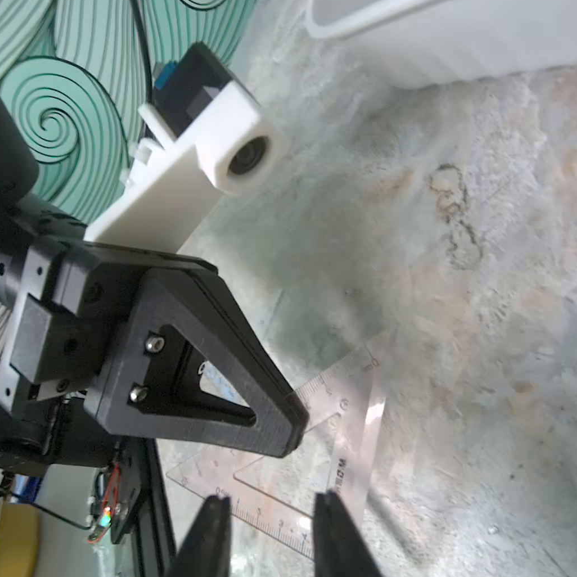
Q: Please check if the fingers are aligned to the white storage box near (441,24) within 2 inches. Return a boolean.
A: false
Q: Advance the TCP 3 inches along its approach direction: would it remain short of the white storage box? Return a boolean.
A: true
